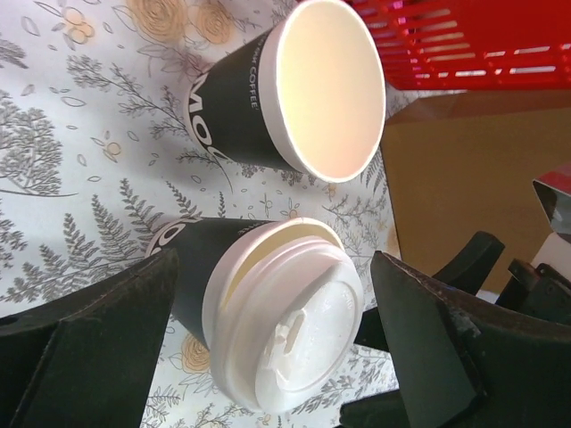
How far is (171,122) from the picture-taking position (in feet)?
0.761

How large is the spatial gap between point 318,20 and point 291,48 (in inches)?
0.98

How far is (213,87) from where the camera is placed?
0.646ft

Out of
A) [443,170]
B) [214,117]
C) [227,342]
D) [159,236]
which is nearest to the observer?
[227,342]

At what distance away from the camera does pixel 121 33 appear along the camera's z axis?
0.205 metres

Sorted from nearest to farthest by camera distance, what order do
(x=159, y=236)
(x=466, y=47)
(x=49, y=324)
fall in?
1. (x=49, y=324)
2. (x=159, y=236)
3. (x=466, y=47)

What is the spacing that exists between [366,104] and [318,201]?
0.491 ft

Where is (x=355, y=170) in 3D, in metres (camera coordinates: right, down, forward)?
(0.042, -0.026, 0.192)

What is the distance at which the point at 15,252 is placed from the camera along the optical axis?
7.16 inches

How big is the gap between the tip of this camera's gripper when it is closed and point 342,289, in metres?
0.039

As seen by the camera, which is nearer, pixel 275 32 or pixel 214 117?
pixel 275 32

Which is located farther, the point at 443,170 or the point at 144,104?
the point at 443,170

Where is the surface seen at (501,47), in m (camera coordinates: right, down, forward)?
(0.173, -0.131, 0.267)

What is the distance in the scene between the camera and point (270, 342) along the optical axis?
0.143 meters

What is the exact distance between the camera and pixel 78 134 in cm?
19.6

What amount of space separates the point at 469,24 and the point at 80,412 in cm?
31.5

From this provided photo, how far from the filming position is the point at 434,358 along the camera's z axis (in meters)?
0.091

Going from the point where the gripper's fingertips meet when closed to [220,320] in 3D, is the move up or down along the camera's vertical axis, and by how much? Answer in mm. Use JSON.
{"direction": "down", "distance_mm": 26}

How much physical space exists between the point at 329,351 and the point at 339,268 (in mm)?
47

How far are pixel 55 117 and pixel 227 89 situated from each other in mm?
94

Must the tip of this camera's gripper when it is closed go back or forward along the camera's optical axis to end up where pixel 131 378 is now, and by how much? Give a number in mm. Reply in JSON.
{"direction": "back", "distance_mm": 46}

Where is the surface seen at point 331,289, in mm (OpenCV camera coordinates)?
(24, 33, 159)

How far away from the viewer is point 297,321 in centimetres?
15.0

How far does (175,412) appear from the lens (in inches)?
10.20

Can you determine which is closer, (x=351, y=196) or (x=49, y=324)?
(x=49, y=324)

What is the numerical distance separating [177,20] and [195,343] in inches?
8.96

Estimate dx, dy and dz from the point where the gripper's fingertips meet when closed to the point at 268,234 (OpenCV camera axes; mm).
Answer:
(-3, -10, 13)
